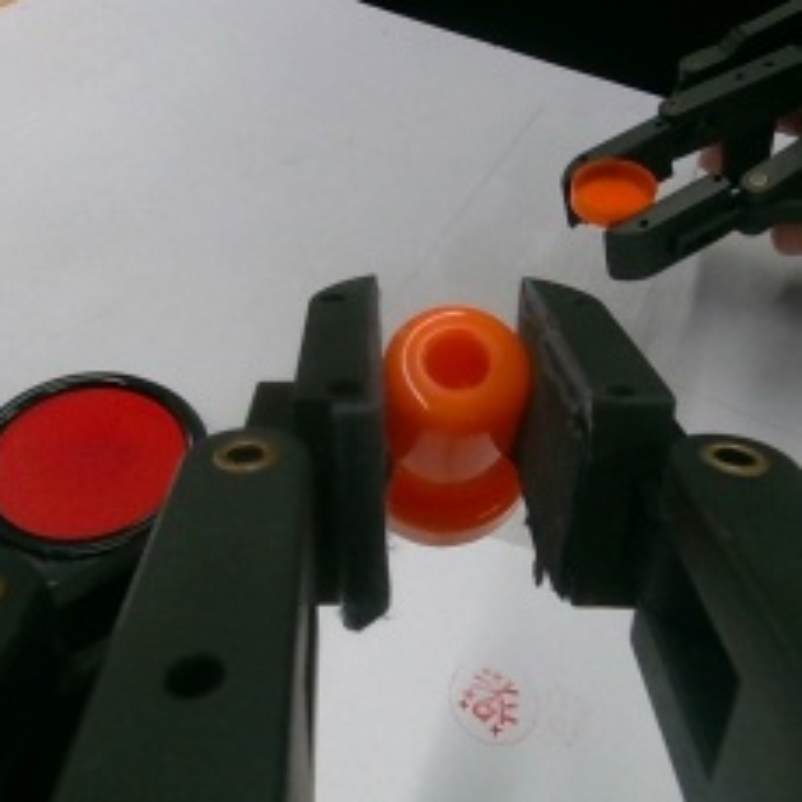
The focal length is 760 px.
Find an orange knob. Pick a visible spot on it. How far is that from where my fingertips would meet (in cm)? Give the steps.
Where the fingertips would meet: at (429, 383), depth: about 10.8 cm
Orange knob: at (453, 355), depth: about 10.1 cm
Ahead = object depth - fingertip depth = 10.1 - 10.8 = -0.7 cm
Right of the fingertips: about 0.3 cm
Down from the fingertips: about -0.3 cm
Straight-line distance = sqrt(ahead^2 + right^2 + down^2) = sqrt((-0.7)^2 + 0.3^2 + (-0.3)^2) = 0.8 cm
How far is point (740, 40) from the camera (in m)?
0.257
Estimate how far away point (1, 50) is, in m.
0.394
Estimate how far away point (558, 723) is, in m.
0.199
